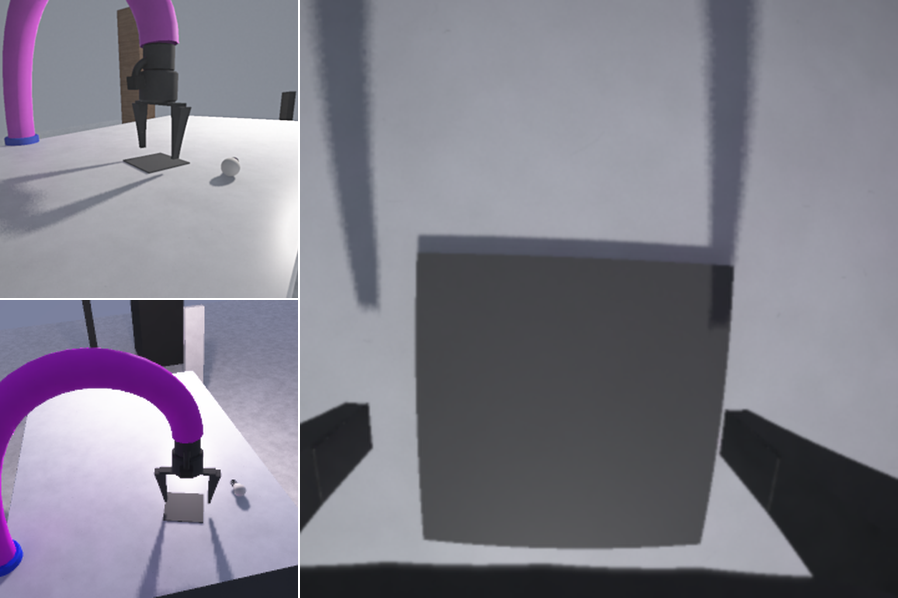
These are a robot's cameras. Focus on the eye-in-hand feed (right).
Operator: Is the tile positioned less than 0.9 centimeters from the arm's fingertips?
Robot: No.
